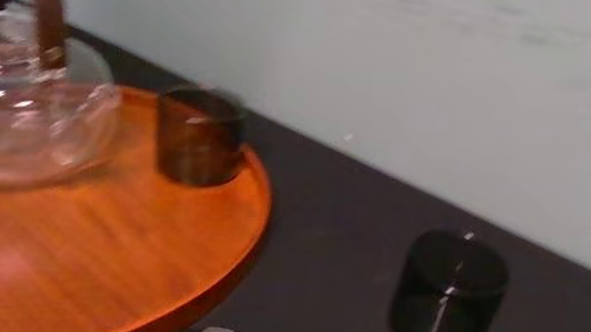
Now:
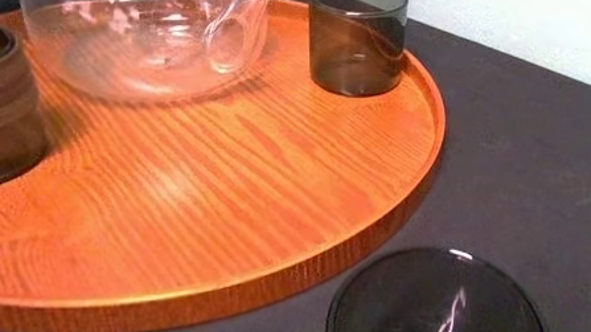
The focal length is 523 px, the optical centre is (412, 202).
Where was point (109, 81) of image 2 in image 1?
out of view
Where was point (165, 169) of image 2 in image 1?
[1, 250]
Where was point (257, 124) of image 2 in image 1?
[96, 210]
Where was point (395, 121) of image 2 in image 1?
[228, 210]
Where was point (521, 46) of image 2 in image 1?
[354, 145]
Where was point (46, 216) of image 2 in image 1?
out of view
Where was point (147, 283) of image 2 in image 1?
out of view
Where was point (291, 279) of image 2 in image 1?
out of view
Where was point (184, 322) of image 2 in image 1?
out of view
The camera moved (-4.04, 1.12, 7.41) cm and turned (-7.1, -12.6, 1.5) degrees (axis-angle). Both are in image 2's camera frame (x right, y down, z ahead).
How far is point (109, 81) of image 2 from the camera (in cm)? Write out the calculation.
In image 1: out of view, so can't triangulate
Depth: about 29.9 cm
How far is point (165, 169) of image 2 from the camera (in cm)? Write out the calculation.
In image 1: (1, 250)
Lens distortion: too large to triangulate
Depth: about 27.9 cm
